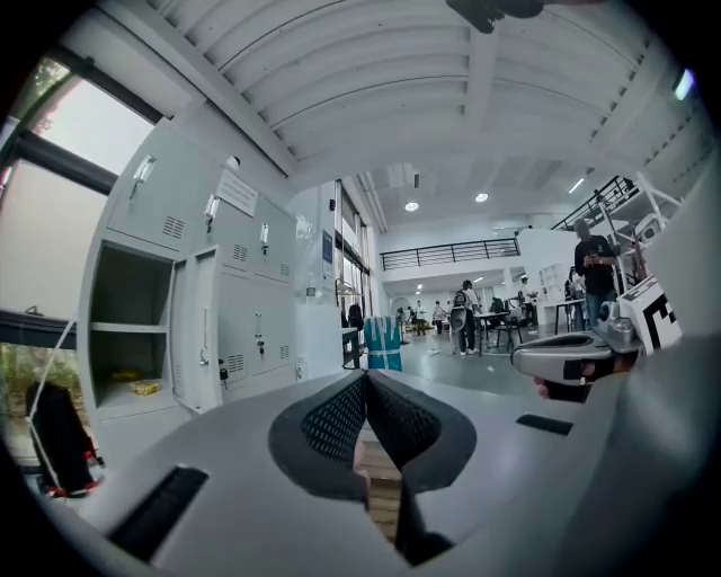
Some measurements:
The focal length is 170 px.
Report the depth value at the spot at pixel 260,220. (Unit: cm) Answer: about 73.6 cm
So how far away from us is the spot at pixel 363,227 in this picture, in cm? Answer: about 617.7 cm
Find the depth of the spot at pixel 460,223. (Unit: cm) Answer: about 579.5 cm
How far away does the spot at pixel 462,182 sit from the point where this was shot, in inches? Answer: about 170.7 in
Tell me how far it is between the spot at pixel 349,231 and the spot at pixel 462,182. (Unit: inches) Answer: about 152.4 in
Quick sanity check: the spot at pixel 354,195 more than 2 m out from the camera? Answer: yep
